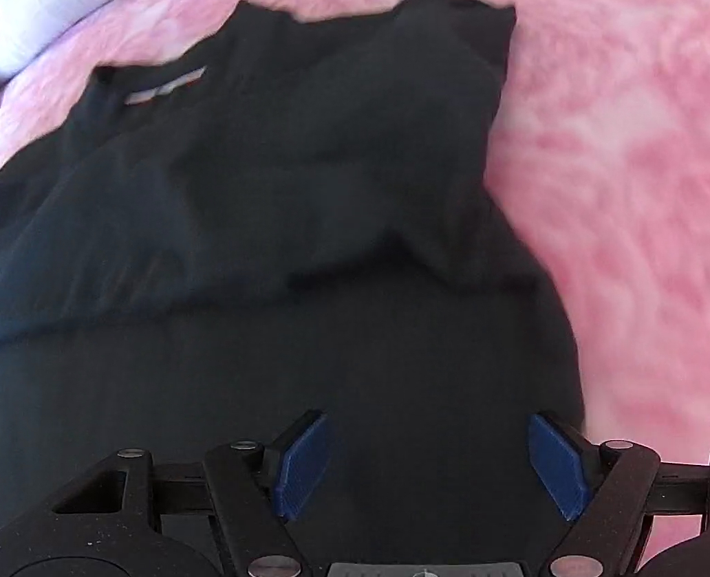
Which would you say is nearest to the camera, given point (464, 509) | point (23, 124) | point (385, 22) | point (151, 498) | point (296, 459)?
point (151, 498)

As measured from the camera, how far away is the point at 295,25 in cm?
27.7

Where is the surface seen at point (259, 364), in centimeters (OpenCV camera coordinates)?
(-3.6, 2.8, 18.7)

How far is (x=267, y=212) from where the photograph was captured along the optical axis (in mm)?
217

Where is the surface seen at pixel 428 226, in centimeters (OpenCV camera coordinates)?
(2.7, -2.3, 18.4)

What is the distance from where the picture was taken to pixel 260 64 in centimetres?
27.0

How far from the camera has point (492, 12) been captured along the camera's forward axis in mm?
224

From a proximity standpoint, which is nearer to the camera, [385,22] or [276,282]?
[276,282]

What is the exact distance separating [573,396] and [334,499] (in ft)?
0.271

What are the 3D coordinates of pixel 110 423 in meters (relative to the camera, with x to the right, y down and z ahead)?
(-0.108, 0.057, 0.199)

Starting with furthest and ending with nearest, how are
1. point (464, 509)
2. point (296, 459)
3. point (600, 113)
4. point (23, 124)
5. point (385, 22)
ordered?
point (23, 124) > point (385, 22) > point (600, 113) > point (464, 509) > point (296, 459)

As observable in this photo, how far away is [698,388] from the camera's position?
0.430 feet

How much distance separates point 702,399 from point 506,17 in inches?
7.68

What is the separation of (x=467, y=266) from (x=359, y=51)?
13.9 centimetres

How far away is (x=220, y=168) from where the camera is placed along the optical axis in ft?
0.795

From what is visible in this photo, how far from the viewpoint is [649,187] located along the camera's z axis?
0.553 ft

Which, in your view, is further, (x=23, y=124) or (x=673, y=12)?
(x=23, y=124)

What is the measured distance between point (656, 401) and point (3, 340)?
1.070 feet

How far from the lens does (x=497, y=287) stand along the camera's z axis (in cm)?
16.7

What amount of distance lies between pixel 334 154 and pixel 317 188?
0.059 feet

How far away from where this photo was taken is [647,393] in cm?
13.7

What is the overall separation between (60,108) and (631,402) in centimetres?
45.4
